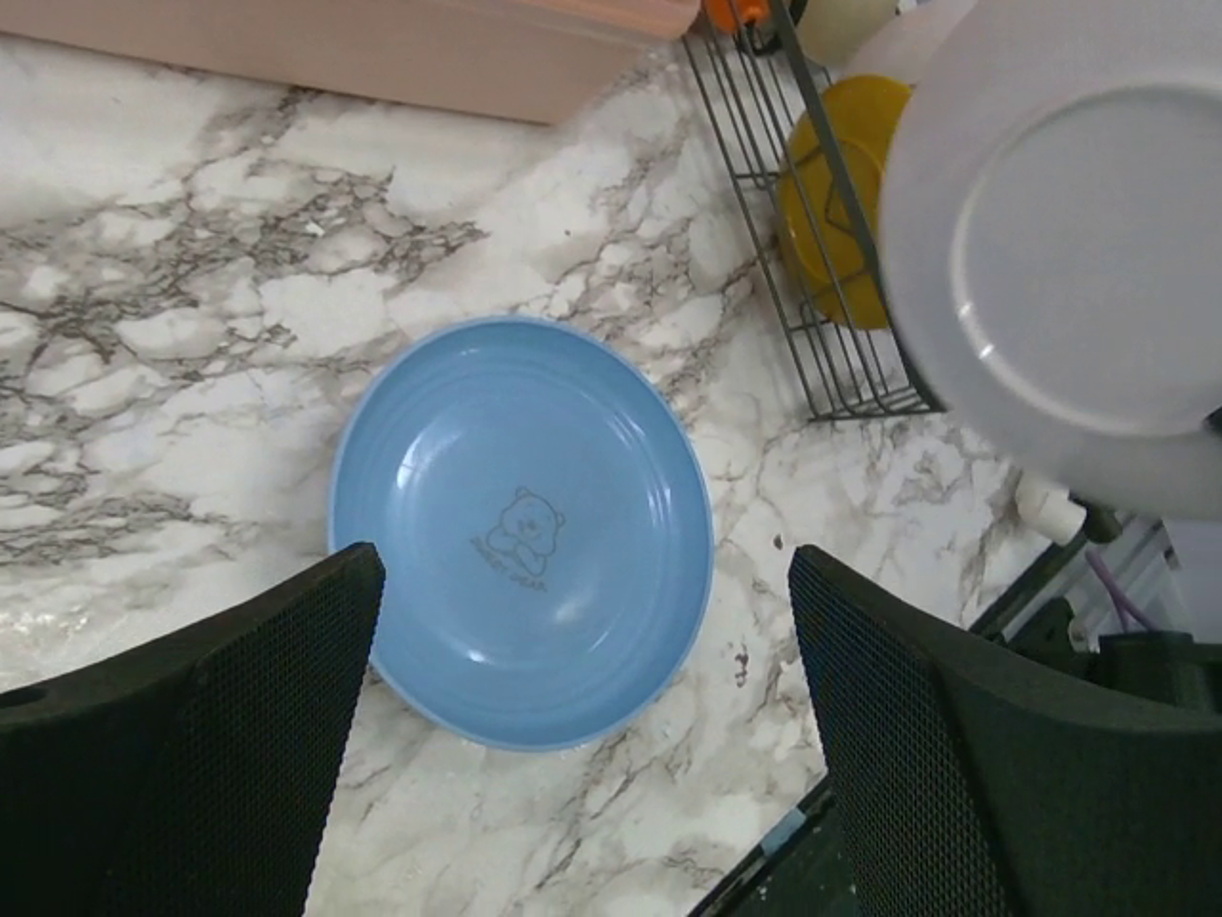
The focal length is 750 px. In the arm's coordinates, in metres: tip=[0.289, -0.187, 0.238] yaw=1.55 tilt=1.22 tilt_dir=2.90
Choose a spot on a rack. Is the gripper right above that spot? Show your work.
Rack: at (802, 285)
Going straight down, the gripper lands at: (352, 631)
Offset right in the image ≈ 0.262 m
Offset up in the image ≈ 0.231 m
Image right, in the arm's axes = (cos(yaw), sin(yaw)) = (cos(1.55), sin(1.55)) = (0.021, 1.000)
Image up, in the arm's axes = (-sin(yaw), cos(yaw)) = (-1.000, 0.021)
Move = offset right × image right + offset up × image up = 0.262 × (0.021, 1.000) + 0.231 × (-1.000, 0.021) = (-0.225, 0.267) m
New position = tip + move = (0.289, -0.187) + (-0.225, 0.267) = (0.064, 0.080) m
Distance to move = √((-0.225)² + 0.267²) = 0.349 m
Lined up (within 0.02 m)? 0.349 ≥ 0.02, so no
